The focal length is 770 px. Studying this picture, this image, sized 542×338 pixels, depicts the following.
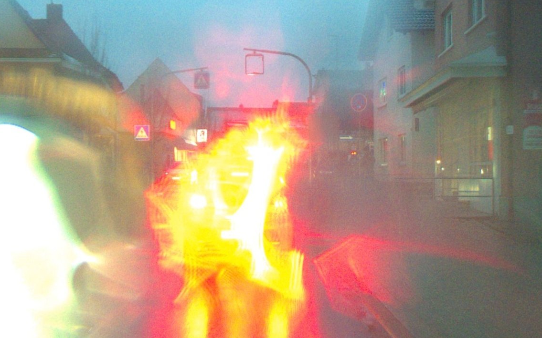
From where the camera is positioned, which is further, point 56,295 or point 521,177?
point 521,177

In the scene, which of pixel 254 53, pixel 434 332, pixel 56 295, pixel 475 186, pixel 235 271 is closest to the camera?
pixel 434 332

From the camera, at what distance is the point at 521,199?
62.1 feet

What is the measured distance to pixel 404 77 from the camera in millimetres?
33611

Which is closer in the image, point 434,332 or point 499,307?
point 434,332

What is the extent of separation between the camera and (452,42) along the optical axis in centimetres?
2632

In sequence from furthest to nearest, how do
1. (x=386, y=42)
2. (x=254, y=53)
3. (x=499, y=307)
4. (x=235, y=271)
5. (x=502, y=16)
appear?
(x=386, y=42)
(x=254, y=53)
(x=502, y=16)
(x=235, y=271)
(x=499, y=307)

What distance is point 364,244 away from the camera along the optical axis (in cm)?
1397

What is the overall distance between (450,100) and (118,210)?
2012 cm

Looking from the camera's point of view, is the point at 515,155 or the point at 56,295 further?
the point at 515,155

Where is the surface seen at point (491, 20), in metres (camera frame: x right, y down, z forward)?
(5.49, -3.55, 19.76)

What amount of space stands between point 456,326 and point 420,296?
5.35 ft

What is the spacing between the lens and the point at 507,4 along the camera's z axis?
1867 cm

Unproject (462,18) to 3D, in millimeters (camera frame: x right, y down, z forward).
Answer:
(5639, -4238, 23275)

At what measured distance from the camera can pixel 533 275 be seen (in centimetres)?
989

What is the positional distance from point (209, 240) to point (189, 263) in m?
0.43

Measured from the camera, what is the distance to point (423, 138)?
31830mm

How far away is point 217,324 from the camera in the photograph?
36.1ft

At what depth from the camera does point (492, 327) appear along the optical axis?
7155 millimetres

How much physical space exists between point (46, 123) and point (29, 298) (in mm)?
38109

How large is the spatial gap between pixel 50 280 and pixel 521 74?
13.3 meters

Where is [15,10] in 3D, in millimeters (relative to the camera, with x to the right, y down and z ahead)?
(-15148, -8952, 44615)

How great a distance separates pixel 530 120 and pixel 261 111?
19303mm
